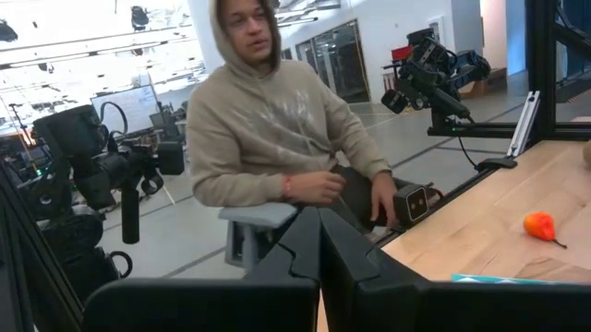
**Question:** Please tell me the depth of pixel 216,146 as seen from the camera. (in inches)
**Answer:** The depth is 24.9in.

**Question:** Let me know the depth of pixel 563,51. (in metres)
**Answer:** 0.578m or so.

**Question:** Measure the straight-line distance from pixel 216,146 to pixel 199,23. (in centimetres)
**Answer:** The distance is about 404.2cm.

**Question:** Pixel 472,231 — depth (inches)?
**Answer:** The depth is 16.2in.

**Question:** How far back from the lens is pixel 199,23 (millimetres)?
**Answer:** Estimated at 4023mm.

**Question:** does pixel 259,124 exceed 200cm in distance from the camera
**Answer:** No

